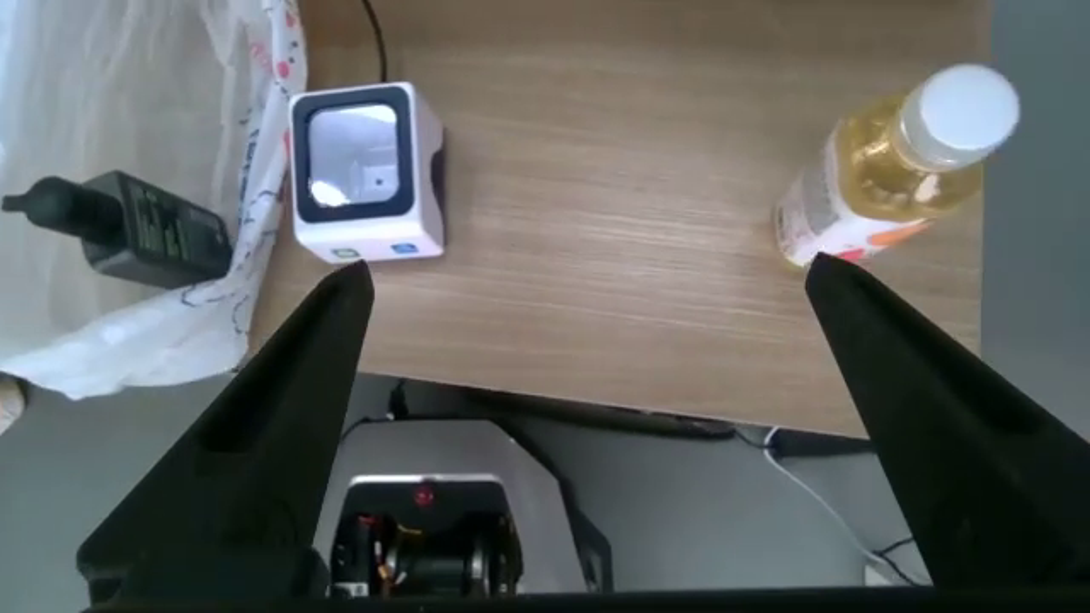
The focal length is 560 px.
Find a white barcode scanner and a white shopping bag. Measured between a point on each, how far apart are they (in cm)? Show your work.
White barcode scanner: at (368, 167), depth ≈ 37.4 cm
White shopping bag: at (149, 85), depth ≈ 45.5 cm
Difference in the image plane ≈ 22.7 cm
Depth difference = 45.5 − 37.4 = 8.1 cm
Straight-line distance = √(difference in the image plane² + depth difference²) = √(22.7² + 8.1²) = 24.1 cm
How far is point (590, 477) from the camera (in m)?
1.06
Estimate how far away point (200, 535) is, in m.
0.07
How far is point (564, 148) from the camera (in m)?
0.42
